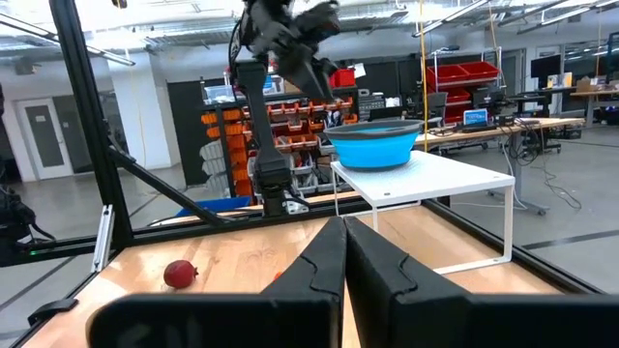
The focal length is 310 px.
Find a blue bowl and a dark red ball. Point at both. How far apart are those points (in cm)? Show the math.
Blue bowl: pixel (372, 144), depth ≈ 55.1 cm
Dark red ball: pixel (181, 272), depth ≈ 51.6 cm
Difference across the image ≈ 38.8 cm
Depth difference = 55.1 − 51.6 = 3.5 cm
Distance = √(difference across the image² + depth difference²) = √(38.8² + 3.5²) = 39.0 cm
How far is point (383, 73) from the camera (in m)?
4.41
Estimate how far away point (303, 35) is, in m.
0.49
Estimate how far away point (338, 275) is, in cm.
6.5
